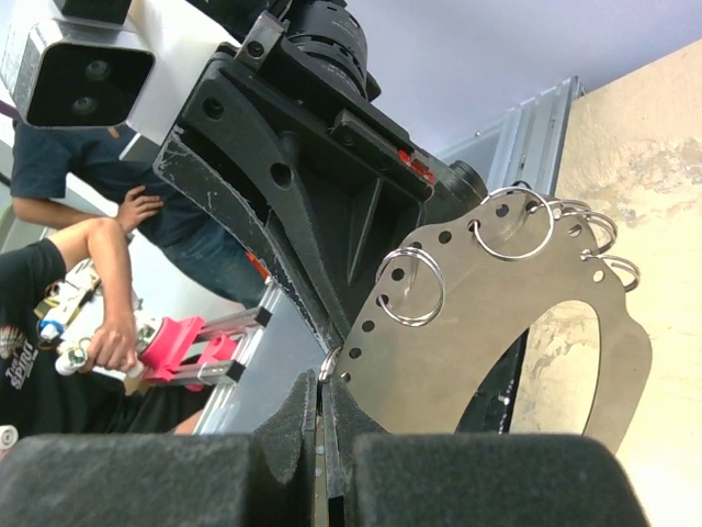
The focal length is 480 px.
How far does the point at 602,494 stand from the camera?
32 mm

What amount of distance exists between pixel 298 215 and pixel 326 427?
91mm

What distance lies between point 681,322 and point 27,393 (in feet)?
3.63

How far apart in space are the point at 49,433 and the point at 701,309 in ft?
3.61

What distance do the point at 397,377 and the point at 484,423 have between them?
10.68 inches

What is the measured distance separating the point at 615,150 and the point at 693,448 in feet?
1.00

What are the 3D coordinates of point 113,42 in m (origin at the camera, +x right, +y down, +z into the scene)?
(-0.083, -0.077, 0.161)

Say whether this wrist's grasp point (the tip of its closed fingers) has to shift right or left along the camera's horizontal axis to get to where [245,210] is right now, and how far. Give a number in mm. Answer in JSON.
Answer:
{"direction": "left", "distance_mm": 31}

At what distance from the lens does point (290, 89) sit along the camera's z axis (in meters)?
0.18

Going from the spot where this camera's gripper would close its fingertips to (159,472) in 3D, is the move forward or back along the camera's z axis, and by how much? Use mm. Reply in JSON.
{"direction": "back", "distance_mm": 116}

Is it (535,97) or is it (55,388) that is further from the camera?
(55,388)

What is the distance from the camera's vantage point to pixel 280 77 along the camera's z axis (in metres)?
0.18

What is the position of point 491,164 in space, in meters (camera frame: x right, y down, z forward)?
(0.184, -0.130, 0.634)

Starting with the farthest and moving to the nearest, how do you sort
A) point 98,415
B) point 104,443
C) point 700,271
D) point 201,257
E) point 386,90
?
point 201,257 → point 98,415 → point 386,90 → point 700,271 → point 104,443

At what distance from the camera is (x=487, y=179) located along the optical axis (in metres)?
0.61

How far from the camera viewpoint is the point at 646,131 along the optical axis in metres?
0.47

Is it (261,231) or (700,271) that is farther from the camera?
(700,271)

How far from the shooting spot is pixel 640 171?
444 millimetres

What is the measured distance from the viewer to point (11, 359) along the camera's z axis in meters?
0.94

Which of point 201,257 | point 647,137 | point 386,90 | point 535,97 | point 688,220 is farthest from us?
point 201,257

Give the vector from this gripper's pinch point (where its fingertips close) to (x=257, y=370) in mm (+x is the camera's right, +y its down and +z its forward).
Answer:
(-143, 145, 614)

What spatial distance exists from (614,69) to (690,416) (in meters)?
0.44

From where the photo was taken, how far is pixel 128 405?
1087mm

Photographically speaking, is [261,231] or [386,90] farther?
[386,90]

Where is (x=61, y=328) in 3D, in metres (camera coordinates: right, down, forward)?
(-0.633, 0.143, 1.002)

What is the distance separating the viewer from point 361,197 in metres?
0.19

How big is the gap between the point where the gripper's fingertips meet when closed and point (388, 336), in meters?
0.02
